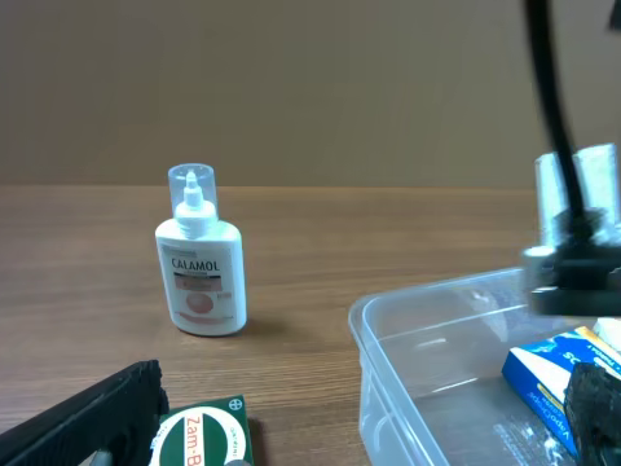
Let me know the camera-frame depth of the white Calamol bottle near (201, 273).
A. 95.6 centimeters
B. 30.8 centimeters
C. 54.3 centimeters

B.

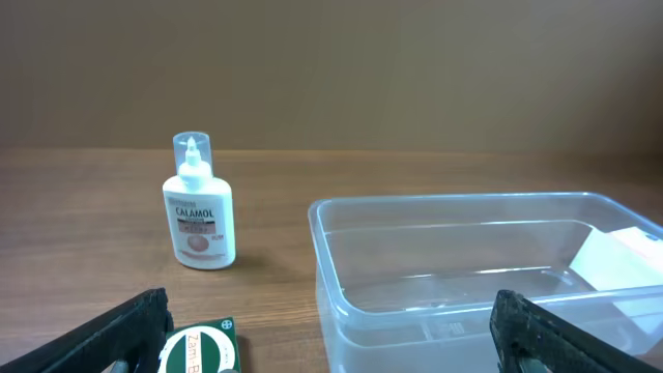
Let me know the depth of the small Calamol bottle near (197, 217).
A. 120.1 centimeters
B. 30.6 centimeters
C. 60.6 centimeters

B.

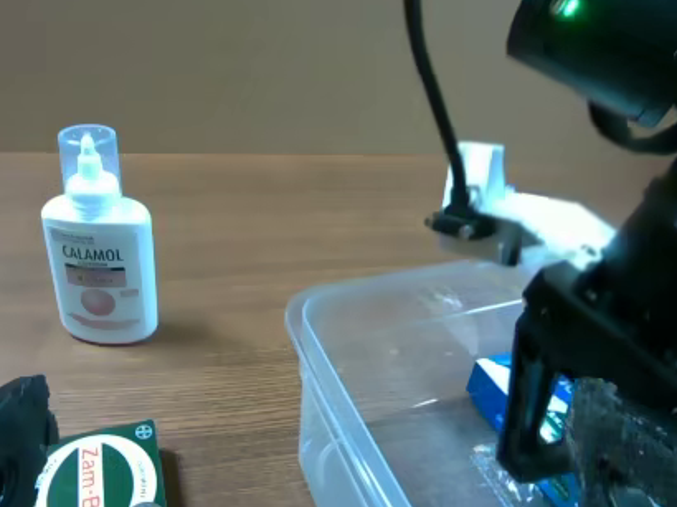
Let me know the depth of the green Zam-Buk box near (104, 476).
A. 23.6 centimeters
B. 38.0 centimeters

A.

